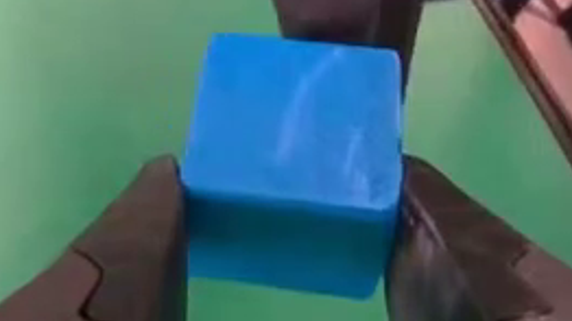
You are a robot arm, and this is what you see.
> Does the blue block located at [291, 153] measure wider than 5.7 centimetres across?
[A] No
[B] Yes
[A]
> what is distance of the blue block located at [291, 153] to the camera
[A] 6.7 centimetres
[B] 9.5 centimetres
[B]
